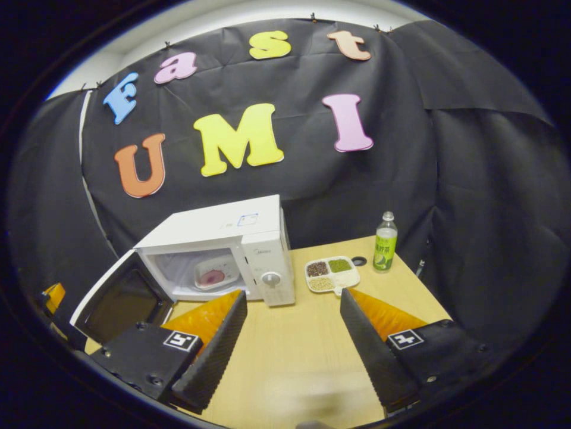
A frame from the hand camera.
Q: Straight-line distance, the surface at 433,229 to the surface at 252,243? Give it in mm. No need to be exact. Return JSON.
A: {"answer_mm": 993}
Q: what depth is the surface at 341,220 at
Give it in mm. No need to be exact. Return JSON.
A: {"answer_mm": 812}
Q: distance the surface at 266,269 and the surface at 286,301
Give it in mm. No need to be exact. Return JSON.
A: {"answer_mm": 141}
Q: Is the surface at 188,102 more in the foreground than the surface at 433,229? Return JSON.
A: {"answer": true}
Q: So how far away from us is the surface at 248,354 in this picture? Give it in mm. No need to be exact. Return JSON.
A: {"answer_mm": 312}
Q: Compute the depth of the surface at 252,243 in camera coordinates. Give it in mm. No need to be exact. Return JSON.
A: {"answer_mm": 369}
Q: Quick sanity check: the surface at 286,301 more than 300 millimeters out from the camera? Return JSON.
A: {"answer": true}
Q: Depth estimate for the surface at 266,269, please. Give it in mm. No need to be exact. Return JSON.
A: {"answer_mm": 395}
